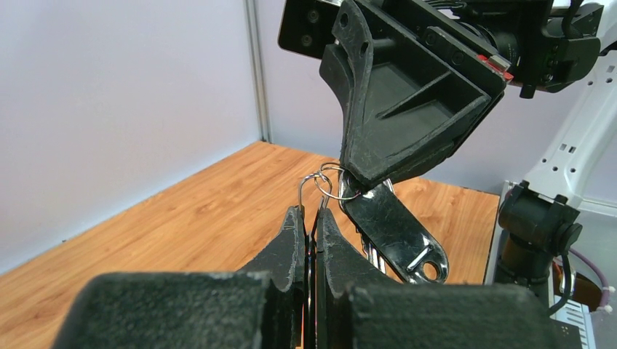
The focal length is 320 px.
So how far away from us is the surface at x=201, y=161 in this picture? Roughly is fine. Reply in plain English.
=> The surface at x=201, y=161 sits 88 cm from the camera.
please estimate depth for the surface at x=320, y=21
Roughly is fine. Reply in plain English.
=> The surface at x=320, y=21 sits 22 cm from the camera.
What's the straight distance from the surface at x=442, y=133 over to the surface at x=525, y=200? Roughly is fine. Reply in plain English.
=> Measured in 3D, the distance from the surface at x=442, y=133 to the surface at x=525, y=200 is 38 cm.
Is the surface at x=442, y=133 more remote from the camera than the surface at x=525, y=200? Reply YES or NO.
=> NO
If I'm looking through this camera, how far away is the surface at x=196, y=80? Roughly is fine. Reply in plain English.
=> The surface at x=196, y=80 lies at roughly 81 cm from the camera.
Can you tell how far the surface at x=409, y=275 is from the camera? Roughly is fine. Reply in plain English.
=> Looking through the camera, the surface at x=409, y=275 is about 11 cm away.
